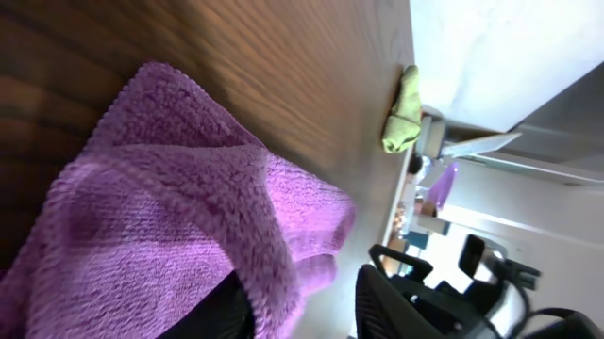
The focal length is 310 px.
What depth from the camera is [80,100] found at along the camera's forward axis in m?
0.090

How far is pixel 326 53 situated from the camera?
0.247 meters

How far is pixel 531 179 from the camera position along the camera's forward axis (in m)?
2.558

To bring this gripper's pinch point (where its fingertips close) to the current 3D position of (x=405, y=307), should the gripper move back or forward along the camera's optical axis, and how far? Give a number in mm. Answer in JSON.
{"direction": "back", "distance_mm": 30}

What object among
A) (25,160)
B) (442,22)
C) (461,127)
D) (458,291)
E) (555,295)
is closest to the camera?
(25,160)

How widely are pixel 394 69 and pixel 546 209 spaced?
2776 mm

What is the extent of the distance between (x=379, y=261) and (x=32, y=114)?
346 mm

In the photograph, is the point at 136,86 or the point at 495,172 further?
the point at 495,172

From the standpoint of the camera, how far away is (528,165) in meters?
2.062

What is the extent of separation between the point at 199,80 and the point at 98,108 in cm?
4.5

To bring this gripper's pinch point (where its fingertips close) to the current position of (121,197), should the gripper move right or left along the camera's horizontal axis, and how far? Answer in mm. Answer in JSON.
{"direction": "left", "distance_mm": 59}

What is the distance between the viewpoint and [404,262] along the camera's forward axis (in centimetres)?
37.1

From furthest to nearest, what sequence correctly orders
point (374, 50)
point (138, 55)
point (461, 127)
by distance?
point (461, 127), point (374, 50), point (138, 55)

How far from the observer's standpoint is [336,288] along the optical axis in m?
0.562

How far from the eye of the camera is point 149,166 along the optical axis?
0.280ft

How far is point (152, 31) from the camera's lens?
4.15 inches

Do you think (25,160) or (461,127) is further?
(461,127)

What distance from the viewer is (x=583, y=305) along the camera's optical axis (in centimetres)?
245.8

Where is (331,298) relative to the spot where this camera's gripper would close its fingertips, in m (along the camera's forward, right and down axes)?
(0.446, 0.049, 0.195)

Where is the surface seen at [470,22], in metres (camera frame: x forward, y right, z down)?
(0.573, 0.313, -0.280)

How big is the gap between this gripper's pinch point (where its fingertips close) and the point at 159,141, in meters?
0.069

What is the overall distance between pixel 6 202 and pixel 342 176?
0.343 m

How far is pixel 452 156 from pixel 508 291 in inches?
48.59

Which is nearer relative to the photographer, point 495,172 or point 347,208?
point 347,208

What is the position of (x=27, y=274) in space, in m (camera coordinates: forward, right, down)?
(0.085, -0.078, 0.029)

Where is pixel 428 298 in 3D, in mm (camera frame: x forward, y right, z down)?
(274, 112, 116)
